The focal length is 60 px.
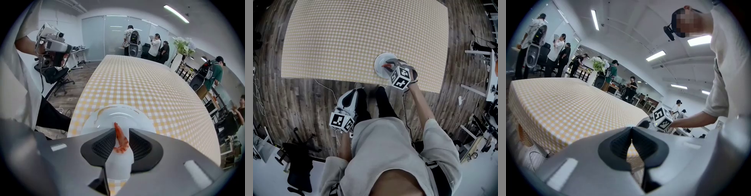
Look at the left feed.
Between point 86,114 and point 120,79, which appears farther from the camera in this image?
point 120,79

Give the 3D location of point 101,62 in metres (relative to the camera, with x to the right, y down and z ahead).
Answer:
(-0.143, -0.248, 0.346)

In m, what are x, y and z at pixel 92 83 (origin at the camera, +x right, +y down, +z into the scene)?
(-0.113, -0.060, 0.201)

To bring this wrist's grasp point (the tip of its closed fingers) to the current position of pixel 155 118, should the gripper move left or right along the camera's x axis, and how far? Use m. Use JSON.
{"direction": "right", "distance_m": 0.096}

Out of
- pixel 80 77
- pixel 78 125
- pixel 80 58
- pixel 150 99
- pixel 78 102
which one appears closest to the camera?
pixel 78 125

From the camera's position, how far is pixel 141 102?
6.57 inches

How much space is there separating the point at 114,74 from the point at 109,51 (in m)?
3.152

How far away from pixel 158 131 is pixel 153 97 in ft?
0.369

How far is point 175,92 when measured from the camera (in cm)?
23.2

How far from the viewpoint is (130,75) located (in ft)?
0.870

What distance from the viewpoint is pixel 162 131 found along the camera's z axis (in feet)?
0.381

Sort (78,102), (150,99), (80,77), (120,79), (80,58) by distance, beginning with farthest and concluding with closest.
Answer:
(80,58), (80,77), (120,79), (150,99), (78,102)

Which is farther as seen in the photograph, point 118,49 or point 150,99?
point 118,49

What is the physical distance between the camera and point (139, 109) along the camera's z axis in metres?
0.150

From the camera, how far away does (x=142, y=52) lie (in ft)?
7.640

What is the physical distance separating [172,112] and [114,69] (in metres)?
0.316

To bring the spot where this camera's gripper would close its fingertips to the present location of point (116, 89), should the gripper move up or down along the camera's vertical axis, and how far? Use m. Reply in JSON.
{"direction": "up", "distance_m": 0.084}

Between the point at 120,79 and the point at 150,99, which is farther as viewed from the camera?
the point at 120,79

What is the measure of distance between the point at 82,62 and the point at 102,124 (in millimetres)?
3575

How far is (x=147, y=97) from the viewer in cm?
18.2

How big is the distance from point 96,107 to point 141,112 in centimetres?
11.6

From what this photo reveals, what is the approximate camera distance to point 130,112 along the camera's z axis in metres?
0.137

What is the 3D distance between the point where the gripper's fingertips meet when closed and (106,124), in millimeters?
31

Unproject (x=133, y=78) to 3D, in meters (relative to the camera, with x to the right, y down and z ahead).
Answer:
(0.049, -0.091, 0.247)

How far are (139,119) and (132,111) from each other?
0.026 m

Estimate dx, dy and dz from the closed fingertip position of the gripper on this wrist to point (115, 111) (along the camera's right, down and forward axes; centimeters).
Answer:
(-1.0, -2.3, 2.8)

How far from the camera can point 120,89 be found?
192 mm
